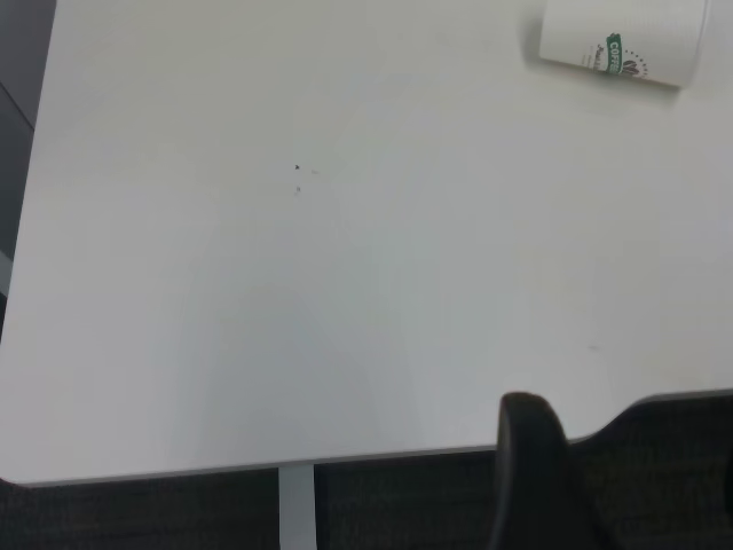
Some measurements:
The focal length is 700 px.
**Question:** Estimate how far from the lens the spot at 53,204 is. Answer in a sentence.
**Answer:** The spot at 53,204 lies at roughly 563 mm from the camera.

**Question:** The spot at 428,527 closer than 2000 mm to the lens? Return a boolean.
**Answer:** True

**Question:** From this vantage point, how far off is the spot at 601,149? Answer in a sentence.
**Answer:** From the lens, the spot at 601,149 is about 567 mm away.

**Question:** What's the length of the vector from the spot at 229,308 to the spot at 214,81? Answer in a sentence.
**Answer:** The distance separating the spot at 229,308 and the spot at 214,81 is roughly 217 mm.

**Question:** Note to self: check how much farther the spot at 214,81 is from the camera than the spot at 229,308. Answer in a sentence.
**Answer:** Compared with the spot at 229,308, the spot at 214,81 is farther from the lens by 93 mm.

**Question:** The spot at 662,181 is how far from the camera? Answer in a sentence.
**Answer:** The spot at 662,181 is at a depth of 552 mm.

